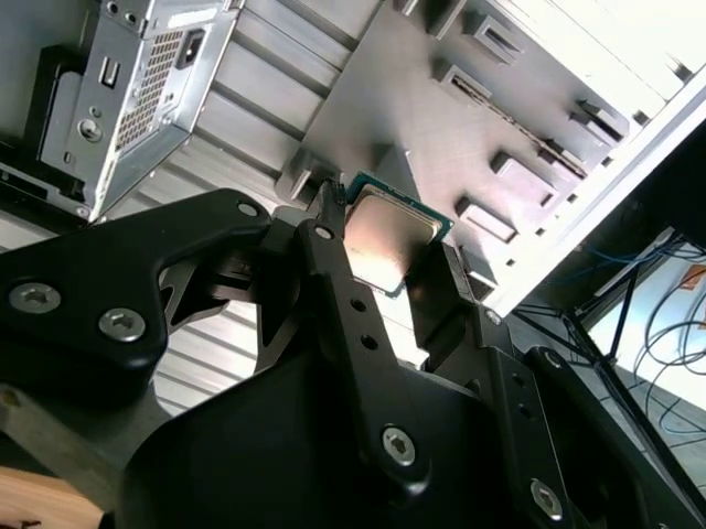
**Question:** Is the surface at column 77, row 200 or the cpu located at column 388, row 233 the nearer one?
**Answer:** cpu located at column 388, row 233

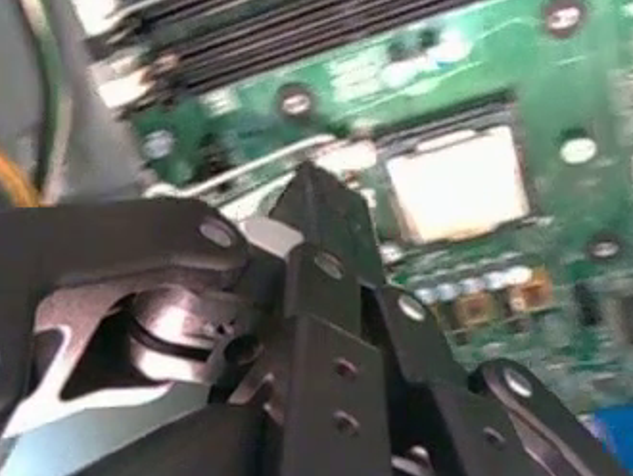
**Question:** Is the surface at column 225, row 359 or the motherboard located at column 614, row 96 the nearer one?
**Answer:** surface at column 225, row 359

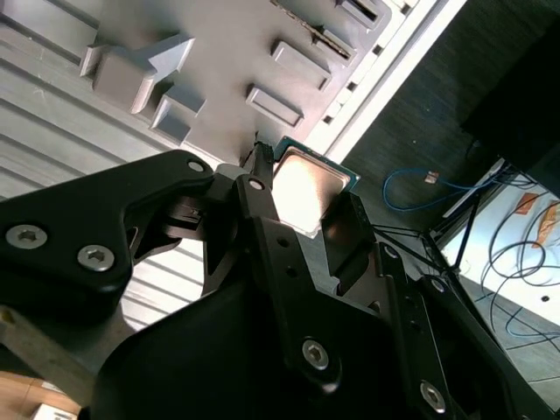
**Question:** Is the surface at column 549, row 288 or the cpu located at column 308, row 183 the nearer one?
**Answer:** cpu located at column 308, row 183

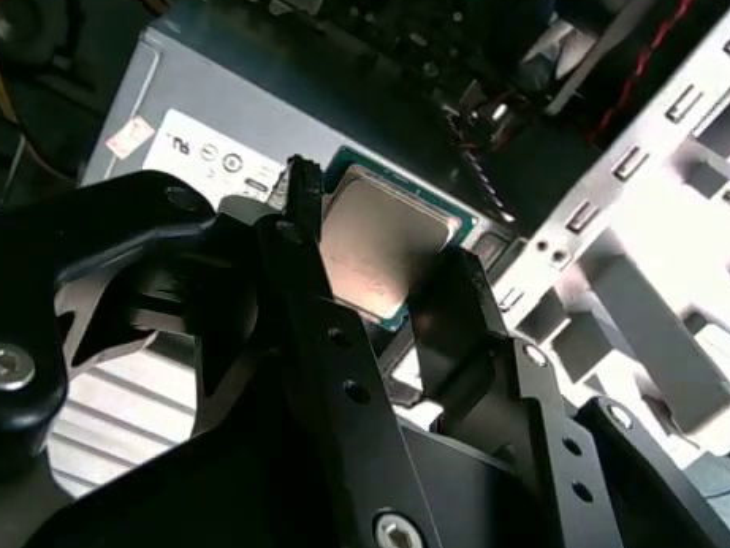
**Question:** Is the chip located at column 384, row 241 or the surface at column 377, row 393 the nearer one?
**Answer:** surface at column 377, row 393

